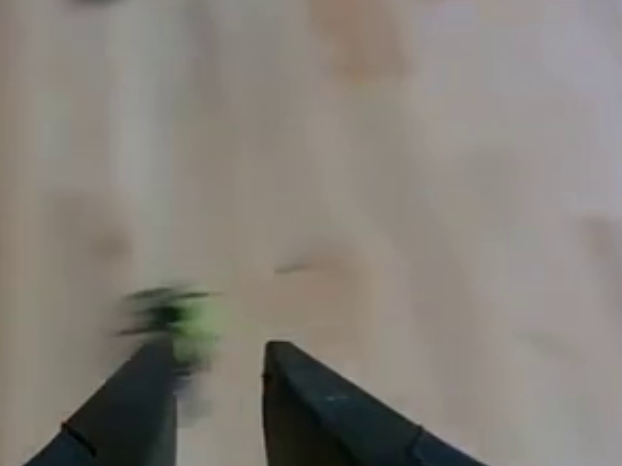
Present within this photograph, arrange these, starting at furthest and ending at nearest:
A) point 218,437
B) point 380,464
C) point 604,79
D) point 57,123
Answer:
point 604,79, point 57,123, point 218,437, point 380,464

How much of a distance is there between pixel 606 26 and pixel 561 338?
16.8 centimetres

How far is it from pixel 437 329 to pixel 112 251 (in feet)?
0.403

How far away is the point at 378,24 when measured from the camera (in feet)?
1.109

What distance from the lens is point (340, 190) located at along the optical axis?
0.285m

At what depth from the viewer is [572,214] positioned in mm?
295

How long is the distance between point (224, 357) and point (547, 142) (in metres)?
0.167

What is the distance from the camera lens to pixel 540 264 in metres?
0.280

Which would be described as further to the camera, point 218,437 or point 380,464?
point 218,437

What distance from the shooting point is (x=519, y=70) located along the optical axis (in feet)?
1.095

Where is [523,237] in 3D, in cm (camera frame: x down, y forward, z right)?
(0.2, 28.6, 8.0)

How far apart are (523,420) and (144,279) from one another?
140 mm

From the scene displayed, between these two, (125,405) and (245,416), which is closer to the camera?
(125,405)

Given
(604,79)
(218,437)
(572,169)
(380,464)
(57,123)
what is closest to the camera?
(380,464)

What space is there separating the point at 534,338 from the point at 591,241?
5.1cm

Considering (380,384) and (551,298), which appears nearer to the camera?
(380,384)

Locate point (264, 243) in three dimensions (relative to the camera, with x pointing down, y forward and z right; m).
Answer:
(0.004, 0.266, -0.019)

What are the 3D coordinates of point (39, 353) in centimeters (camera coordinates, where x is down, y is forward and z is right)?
(4.3, 22.9, -9.6)

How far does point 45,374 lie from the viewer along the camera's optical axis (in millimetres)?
225

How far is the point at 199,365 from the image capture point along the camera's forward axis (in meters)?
0.236

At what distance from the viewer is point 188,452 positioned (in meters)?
0.220

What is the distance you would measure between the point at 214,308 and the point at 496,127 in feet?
0.485

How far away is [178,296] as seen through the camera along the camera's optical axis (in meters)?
0.249
